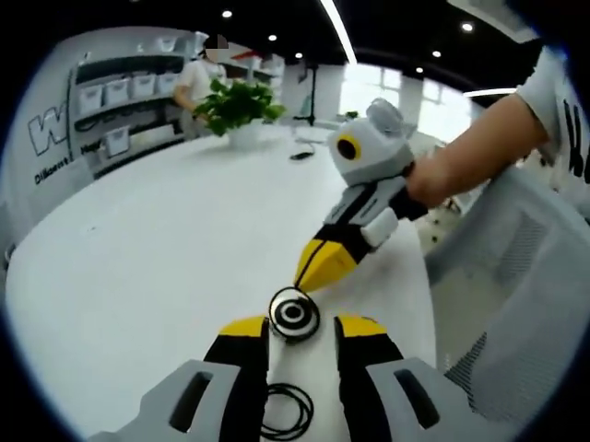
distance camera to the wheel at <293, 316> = 14.9 centimetres
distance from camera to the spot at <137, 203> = 33.8 centimetres
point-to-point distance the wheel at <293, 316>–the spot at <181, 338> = 10.8 centimetres
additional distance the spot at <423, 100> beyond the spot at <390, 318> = 317.6 centimetres
